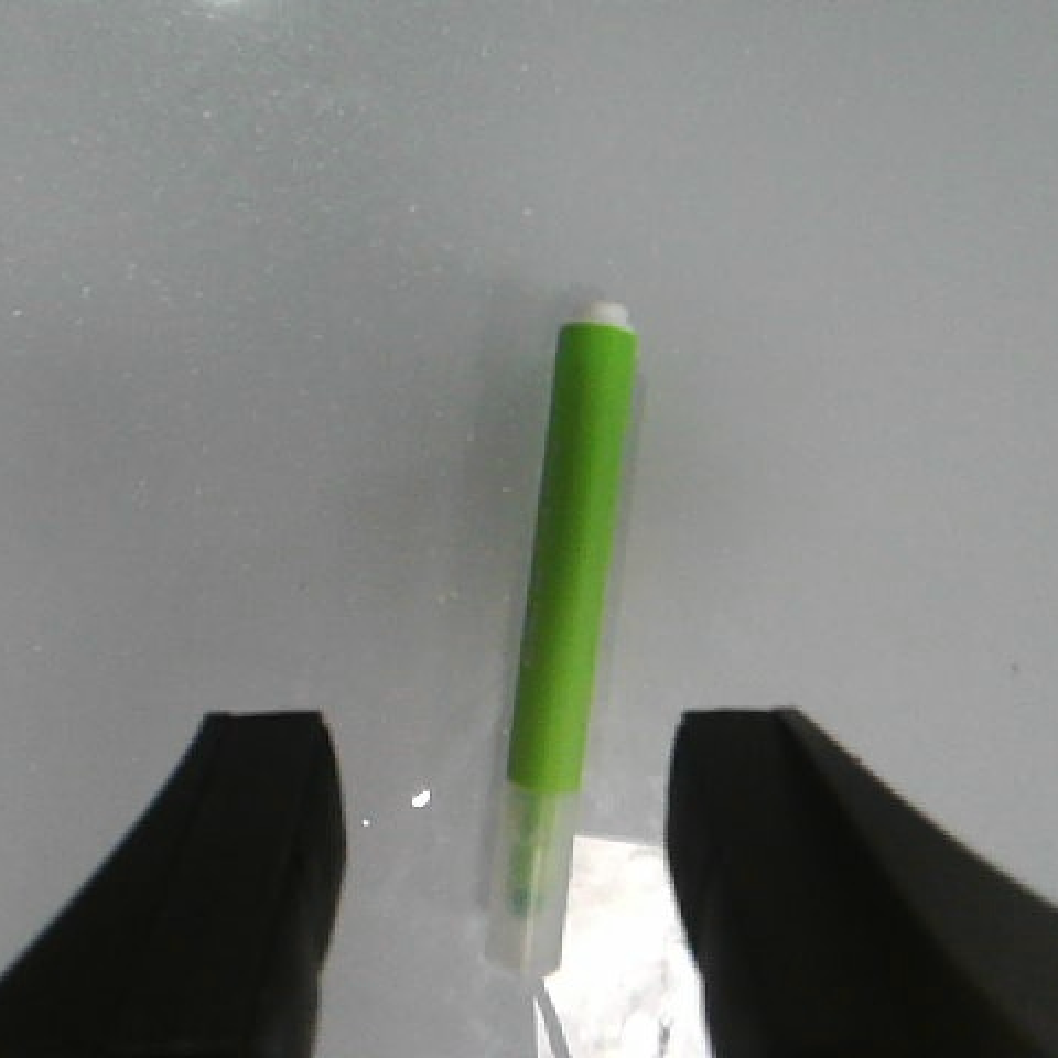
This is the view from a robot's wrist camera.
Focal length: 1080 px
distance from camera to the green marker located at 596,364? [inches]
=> roughly 8 inches
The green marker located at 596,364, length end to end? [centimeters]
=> roughly 14 centimeters
